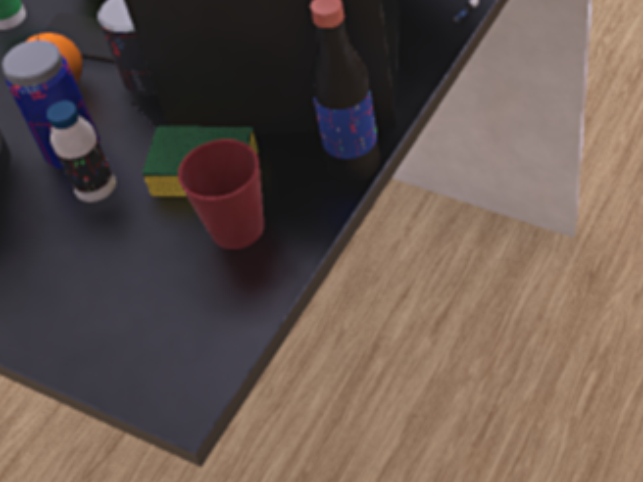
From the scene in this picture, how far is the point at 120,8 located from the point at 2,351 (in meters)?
0.418

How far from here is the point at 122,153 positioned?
4.149ft

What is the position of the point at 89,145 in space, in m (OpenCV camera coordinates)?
(-0.249, -0.103, 1.167)

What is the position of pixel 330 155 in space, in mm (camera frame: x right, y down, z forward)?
(10, -94, 1167)

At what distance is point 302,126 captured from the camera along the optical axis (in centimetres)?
123.8

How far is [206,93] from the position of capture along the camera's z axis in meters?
1.207

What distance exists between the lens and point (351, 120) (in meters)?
1.111

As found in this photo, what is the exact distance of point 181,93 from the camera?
121.0 cm

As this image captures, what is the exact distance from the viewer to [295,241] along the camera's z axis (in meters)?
1.146

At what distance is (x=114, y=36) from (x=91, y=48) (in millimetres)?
143

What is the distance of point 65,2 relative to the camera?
4.786 ft

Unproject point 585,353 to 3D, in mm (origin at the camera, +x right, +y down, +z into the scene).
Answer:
(516, 222, 2051)

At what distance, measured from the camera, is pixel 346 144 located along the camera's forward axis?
3.733 ft

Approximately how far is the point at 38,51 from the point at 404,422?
43.86 inches

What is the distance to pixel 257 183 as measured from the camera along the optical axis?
109.6 cm
